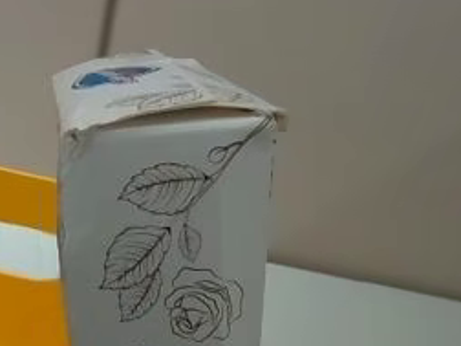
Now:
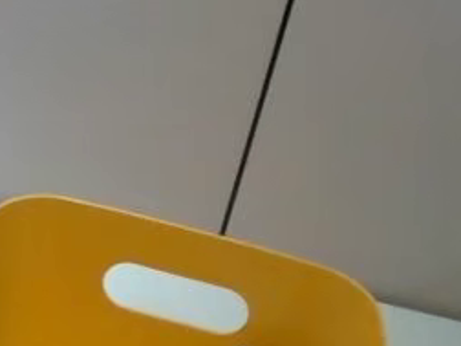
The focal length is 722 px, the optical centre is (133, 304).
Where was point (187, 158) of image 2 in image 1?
[32, 110]
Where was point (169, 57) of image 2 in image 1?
out of view
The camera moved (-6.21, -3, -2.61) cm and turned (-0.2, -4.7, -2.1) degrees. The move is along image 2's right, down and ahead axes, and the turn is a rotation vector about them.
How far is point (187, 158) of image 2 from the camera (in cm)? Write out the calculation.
Match in image 1: (32, 110)
Lens distortion: small
Without the rotation = (32, 110) rotated by (0.2, 4.7, 2.1) degrees = (99, 106)
Parallax in x = 99 - 187 = -88 px
Pixels from centre = 99 - 133 = -34 px
Depth = (focal length × move right - pixels from centre × move ahead) / parallax = (722 × (-6.21) - (-34) × (-2.61)) / (-88) = (-4483.62 - 88.74) / (-88) = -4572.36 / (-88) = 52.0 cm
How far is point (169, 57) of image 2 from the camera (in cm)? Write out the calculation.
Match in image 1: out of view, so can't triangulate
Depth ≈ 46.6 cm
